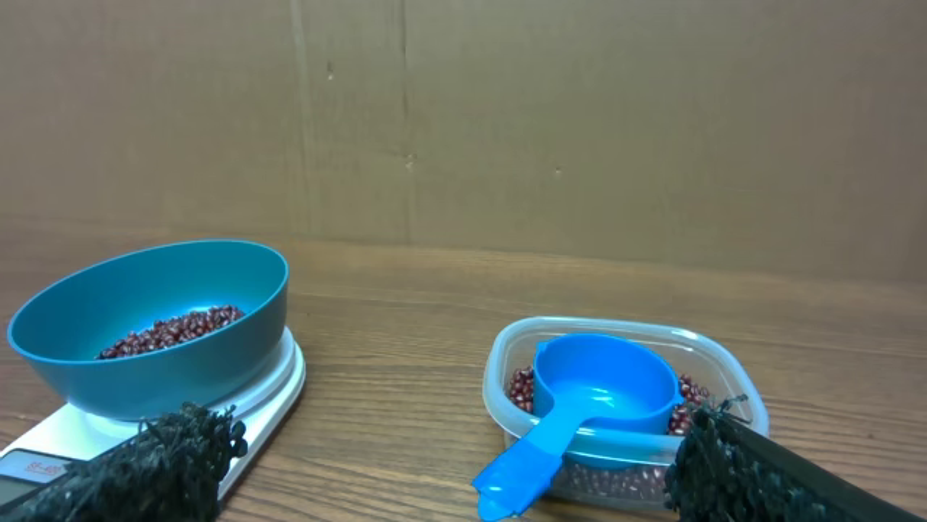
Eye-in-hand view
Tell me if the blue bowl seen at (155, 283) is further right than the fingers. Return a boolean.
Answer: false
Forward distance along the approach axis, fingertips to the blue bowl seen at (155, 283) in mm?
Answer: Around 271 mm forward.
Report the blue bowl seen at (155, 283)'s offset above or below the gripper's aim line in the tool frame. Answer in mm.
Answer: You'd move 109 mm down.
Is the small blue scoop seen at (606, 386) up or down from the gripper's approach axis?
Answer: It's down in the gripper's frame.
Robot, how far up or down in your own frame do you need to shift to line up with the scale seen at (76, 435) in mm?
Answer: Target offset 165 mm down.
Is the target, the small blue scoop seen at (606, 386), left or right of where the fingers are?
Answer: The small blue scoop seen at (606, 386)? right.
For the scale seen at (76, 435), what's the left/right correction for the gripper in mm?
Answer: Close to 257 mm to the left.
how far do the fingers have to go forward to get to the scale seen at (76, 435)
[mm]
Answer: 159 mm ahead.
